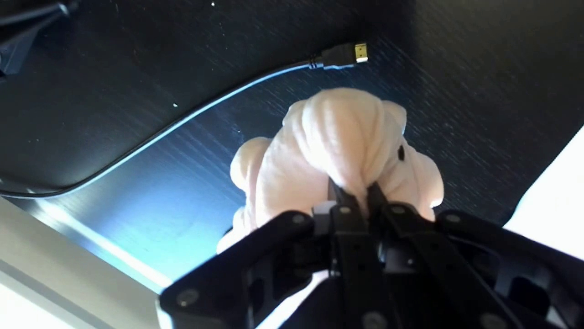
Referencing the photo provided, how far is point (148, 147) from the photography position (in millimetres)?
380

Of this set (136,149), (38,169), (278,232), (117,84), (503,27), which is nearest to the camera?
(278,232)

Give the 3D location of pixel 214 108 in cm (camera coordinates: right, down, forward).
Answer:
(-8.0, -5.9, 34.1)

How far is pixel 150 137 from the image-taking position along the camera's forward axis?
37.1cm

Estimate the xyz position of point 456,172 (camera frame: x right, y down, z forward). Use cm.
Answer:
(15.9, 0.6, 32.6)

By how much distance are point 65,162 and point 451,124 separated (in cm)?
43.9

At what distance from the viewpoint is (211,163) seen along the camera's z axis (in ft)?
1.231

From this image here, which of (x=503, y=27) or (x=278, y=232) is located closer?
(x=278, y=232)

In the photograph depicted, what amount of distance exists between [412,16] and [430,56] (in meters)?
0.036

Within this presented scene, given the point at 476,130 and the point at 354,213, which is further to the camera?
the point at 476,130

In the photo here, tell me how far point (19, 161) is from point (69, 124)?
10.9 cm

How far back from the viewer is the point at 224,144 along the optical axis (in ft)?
1.179

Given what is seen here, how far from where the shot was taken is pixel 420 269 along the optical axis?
9.5cm

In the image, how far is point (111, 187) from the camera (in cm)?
41.9

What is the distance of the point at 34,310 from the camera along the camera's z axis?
19.91 inches

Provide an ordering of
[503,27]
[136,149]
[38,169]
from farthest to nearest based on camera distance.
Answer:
1. [38,169]
2. [136,149]
3. [503,27]

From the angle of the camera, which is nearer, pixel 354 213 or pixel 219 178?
pixel 354 213

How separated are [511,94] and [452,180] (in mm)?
93

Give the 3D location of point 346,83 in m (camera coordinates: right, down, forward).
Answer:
(0.048, -0.074, 0.305)

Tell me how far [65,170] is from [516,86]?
19.61 inches

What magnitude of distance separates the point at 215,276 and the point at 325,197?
0.079 meters

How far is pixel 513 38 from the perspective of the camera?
0.263m

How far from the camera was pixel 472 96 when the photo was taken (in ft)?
0.950
